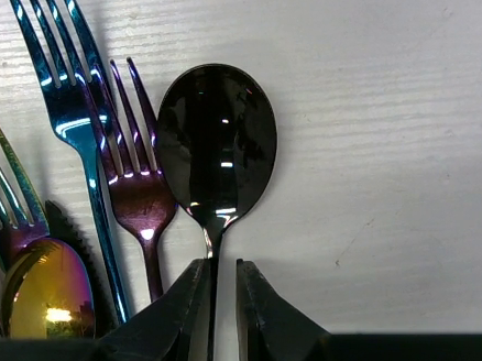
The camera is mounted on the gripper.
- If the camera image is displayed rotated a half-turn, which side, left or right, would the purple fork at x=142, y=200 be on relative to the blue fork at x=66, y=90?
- left
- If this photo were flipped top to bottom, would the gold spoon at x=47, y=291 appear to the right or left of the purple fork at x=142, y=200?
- left
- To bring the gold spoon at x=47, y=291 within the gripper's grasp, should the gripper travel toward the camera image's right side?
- no
